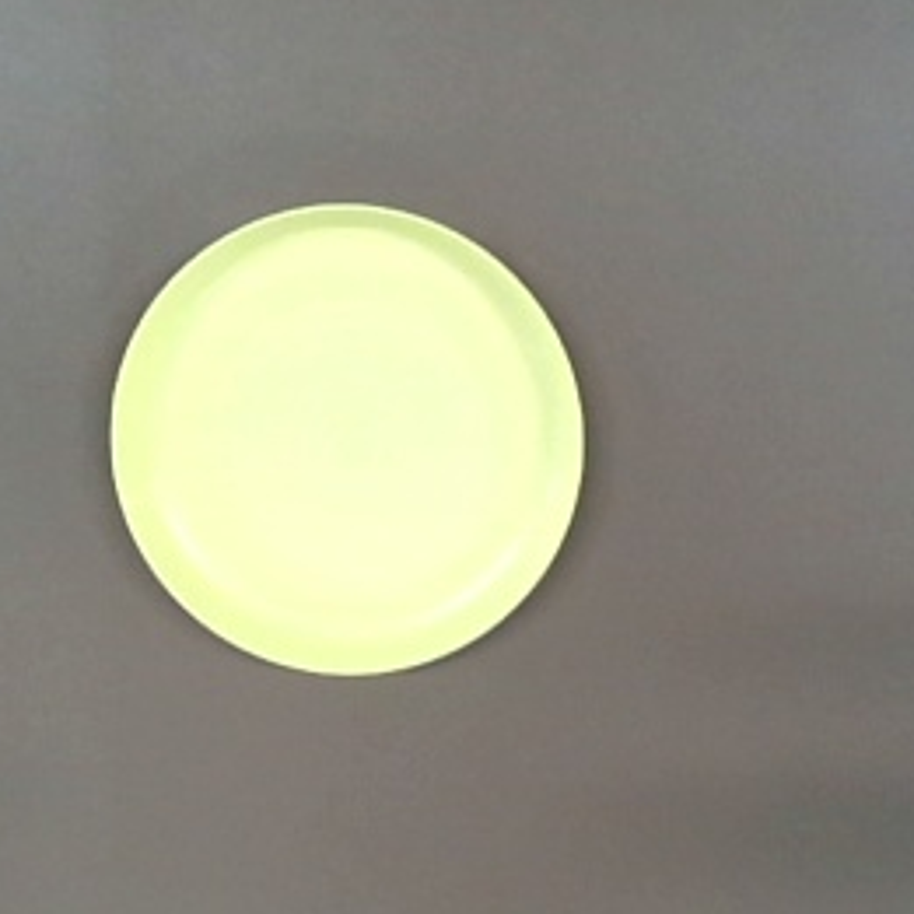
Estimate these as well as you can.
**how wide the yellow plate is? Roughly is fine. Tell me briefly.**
Something like 19 cm.

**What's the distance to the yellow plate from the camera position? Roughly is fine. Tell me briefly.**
Maybe 55 cm.

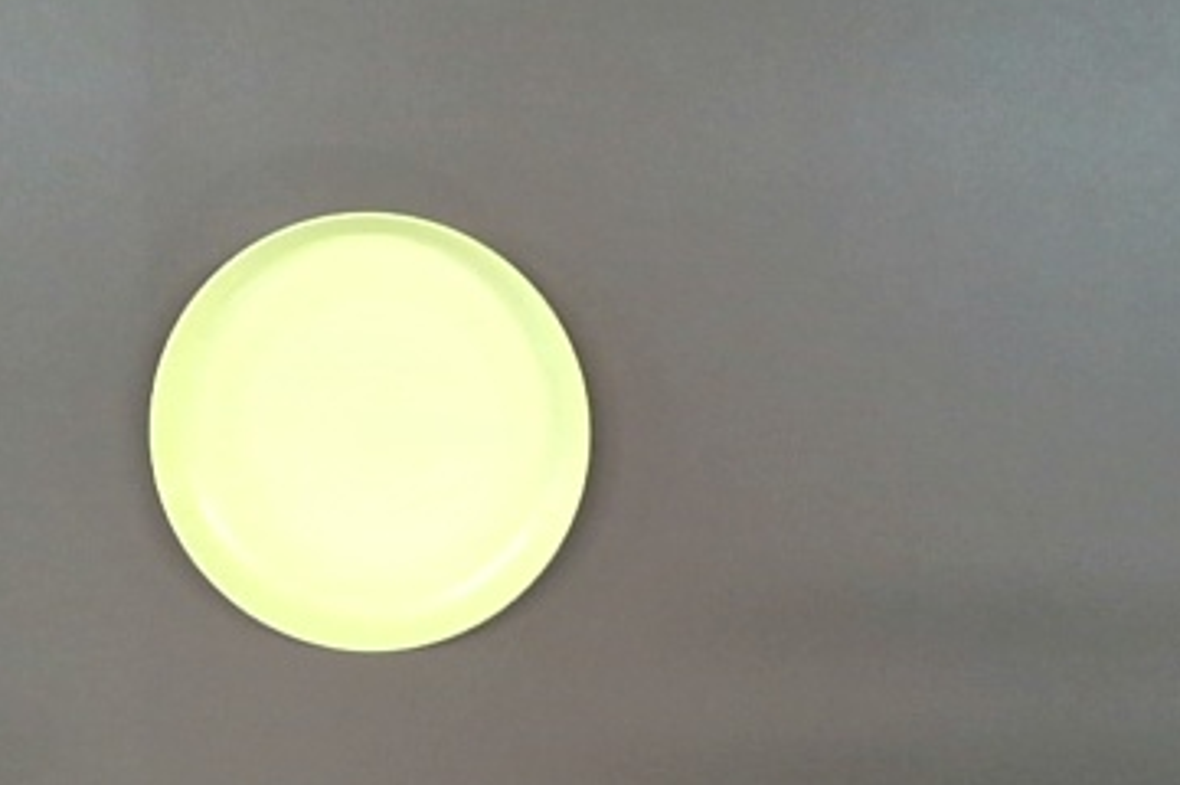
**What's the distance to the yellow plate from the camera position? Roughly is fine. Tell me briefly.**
Maybe 55 cm.

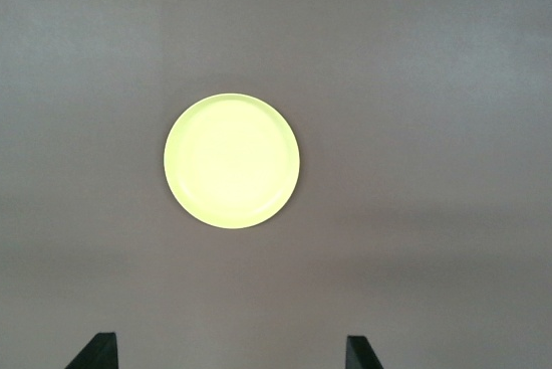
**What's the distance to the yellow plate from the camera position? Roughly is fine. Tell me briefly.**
Maybe 54 cm.

